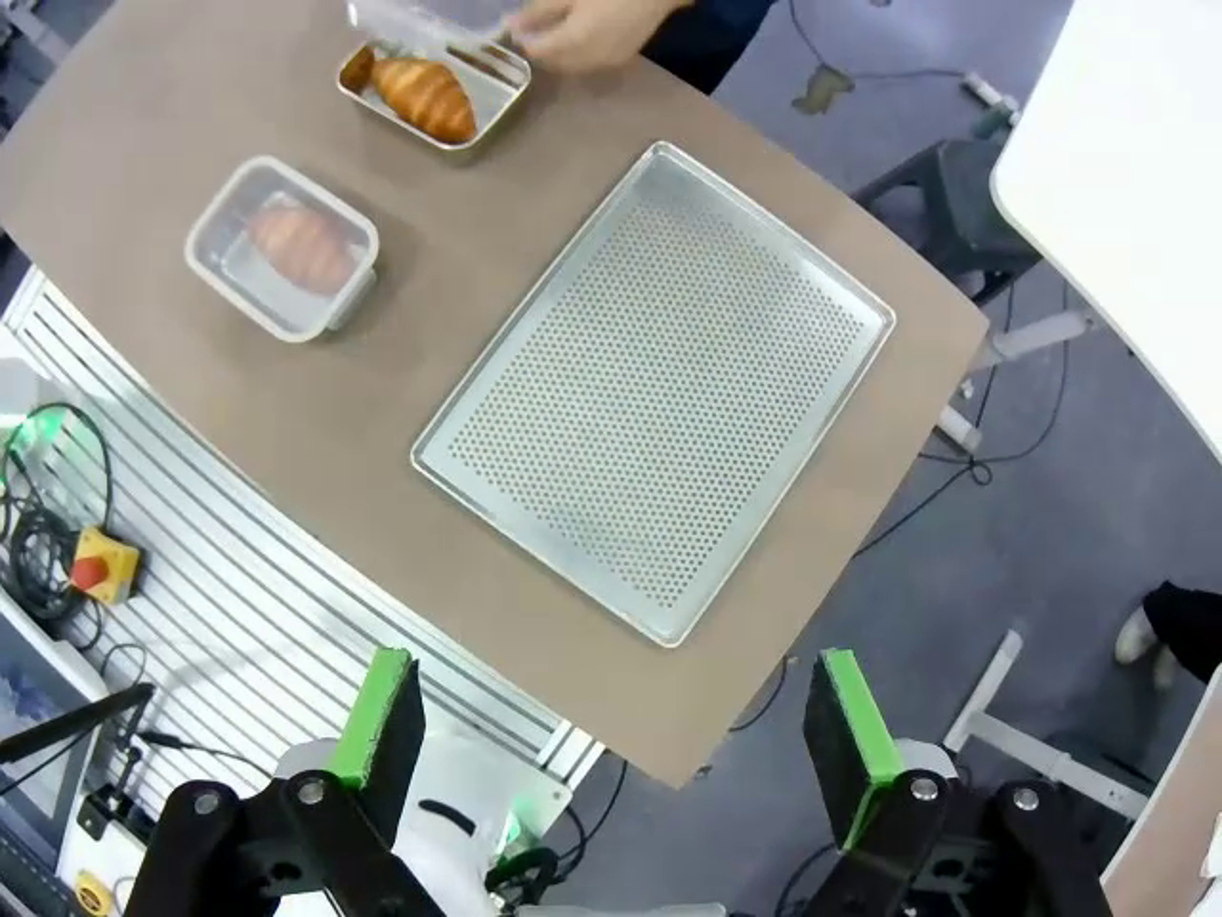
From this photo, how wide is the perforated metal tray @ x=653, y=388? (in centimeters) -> Looks like 30.8 cm.
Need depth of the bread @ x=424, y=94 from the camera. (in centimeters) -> I'd estimate 59.6 cm.
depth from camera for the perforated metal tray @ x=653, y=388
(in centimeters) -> The depth is 64.4 cm.
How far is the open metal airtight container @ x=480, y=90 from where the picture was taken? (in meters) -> Estimated at 0.643 m.
